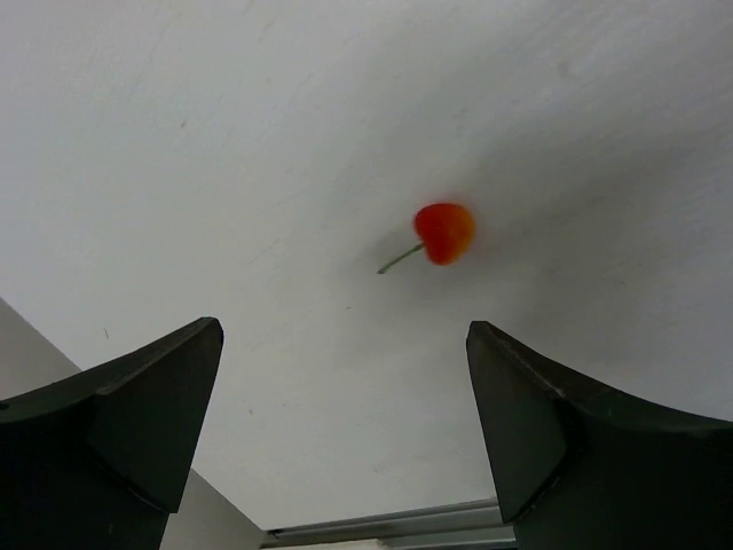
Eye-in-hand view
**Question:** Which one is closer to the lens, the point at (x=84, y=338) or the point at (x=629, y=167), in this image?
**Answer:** The point at (x=629, y=167).

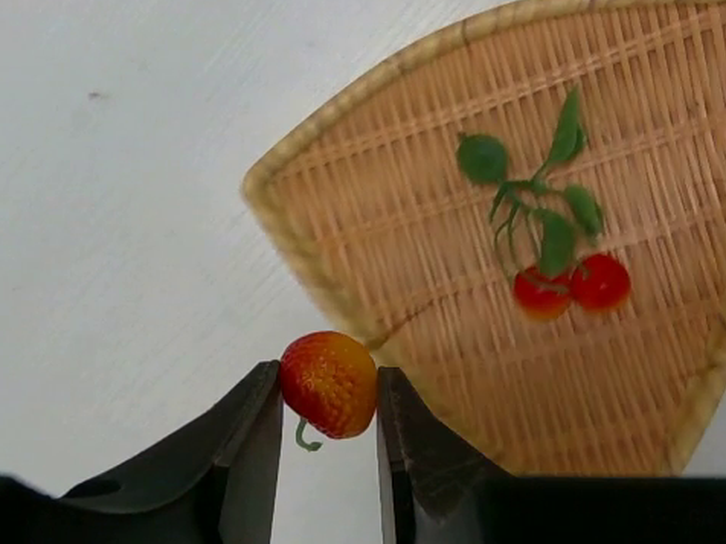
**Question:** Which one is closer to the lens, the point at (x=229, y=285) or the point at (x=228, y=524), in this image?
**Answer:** The point at (x=228, y=524).

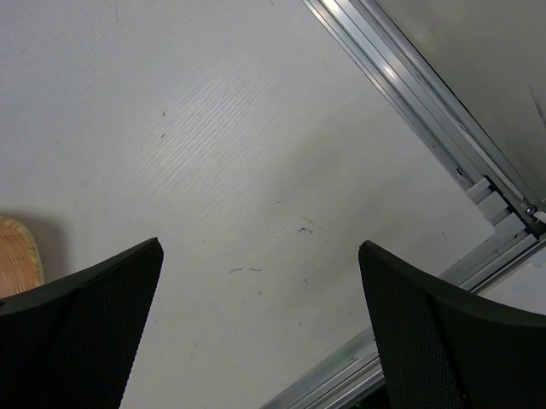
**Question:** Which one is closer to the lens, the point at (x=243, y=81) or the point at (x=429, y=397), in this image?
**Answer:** The point at (x=429, y=397).

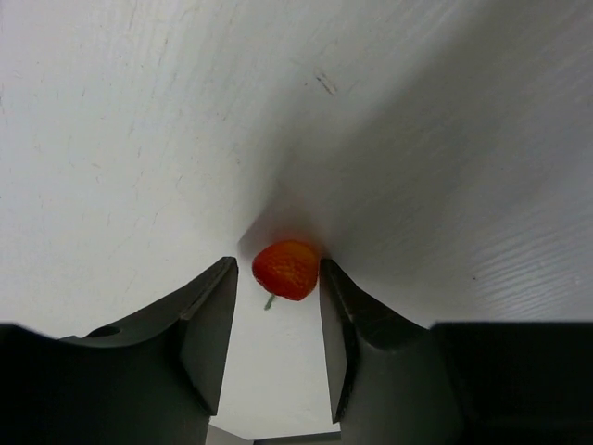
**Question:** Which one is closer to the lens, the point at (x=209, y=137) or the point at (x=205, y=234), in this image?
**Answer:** The point at (x=209, y=137).

